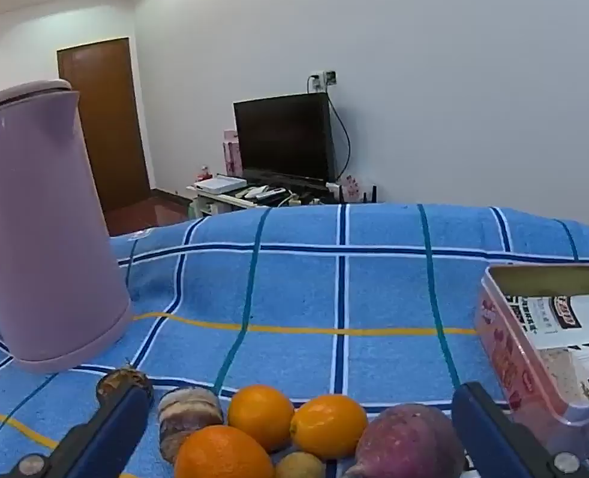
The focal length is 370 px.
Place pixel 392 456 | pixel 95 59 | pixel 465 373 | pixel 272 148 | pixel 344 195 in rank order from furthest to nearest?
pixel 95 59 → pixel 272 148 → pixel 344 195 → pixel 465 373 → pixel 392 456

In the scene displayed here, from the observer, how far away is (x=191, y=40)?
2.668 metres

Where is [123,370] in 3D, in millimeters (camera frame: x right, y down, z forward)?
(-115, 85, 214)

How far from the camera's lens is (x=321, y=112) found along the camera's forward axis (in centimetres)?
166.1

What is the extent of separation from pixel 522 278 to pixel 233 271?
25.5cm

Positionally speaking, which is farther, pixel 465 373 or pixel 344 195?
pixel 344 195

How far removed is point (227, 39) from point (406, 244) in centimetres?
250.7

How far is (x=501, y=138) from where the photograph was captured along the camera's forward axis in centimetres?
117.9

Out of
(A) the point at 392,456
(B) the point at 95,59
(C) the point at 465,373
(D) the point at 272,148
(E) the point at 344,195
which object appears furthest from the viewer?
(B) the point at 95,59

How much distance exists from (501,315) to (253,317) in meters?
0.194

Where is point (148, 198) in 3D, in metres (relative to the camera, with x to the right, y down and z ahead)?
(-1.800, -0.532, 4.280)

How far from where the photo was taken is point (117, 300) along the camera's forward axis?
30.3 centimetres

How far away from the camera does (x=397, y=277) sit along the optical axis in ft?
1.004

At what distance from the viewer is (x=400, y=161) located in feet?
5.153

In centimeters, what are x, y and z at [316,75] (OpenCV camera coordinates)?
(11.0, -85.0, 176.0)

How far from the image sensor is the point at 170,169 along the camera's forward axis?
12.075 feet

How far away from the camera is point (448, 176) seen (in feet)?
4.608

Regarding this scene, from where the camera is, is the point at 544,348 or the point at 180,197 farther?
the point at 180,197

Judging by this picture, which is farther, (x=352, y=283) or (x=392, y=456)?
(x=352, y=283)

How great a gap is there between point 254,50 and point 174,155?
1721 millimetres

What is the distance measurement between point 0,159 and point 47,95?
5.8cm

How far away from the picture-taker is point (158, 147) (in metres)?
3.837

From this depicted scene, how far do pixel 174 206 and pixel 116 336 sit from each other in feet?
12.245
